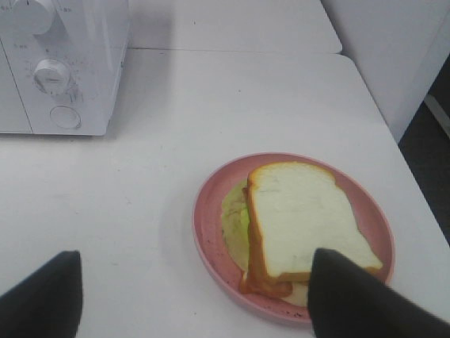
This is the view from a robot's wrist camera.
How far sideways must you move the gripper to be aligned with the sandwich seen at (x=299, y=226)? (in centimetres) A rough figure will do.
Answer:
11 centimetres right
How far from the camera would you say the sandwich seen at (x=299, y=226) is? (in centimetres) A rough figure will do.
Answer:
39 centimetres
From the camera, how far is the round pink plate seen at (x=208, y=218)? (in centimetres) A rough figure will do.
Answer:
44 centimetres
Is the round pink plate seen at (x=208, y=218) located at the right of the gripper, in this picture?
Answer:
yes
